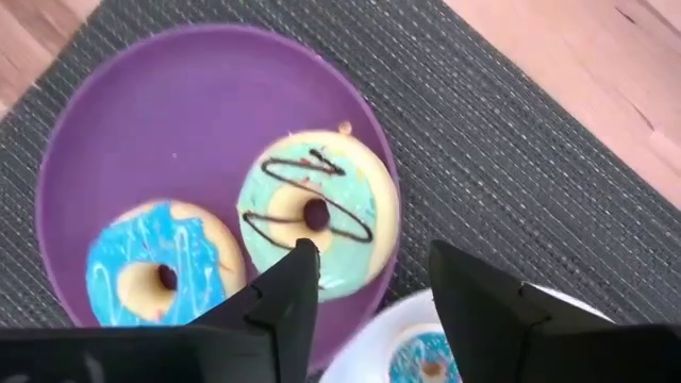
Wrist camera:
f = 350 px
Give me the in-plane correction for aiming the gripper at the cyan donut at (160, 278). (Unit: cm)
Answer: 10.9 centimeters to the left, then 5.1 centimeters down
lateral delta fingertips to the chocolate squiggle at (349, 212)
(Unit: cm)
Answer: 0.7 centimeters to the left
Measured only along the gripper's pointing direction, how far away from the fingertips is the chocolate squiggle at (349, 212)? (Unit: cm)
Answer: 4.7 centimeters
